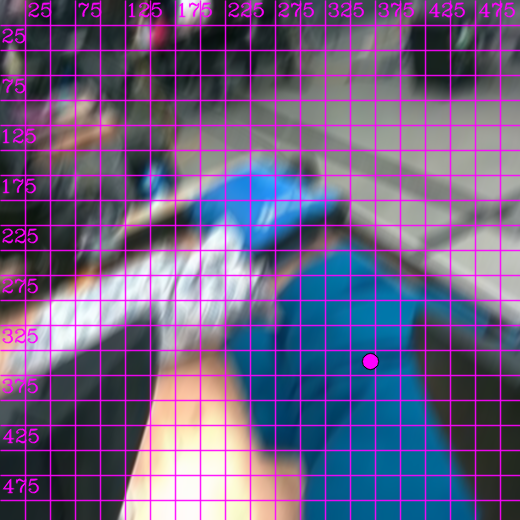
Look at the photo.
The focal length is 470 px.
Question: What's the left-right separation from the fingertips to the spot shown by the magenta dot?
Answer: 0.076 m to the right

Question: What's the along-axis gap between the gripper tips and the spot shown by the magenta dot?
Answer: ~0.201 m

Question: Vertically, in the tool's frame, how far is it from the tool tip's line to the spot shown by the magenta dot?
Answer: 0.138 m down

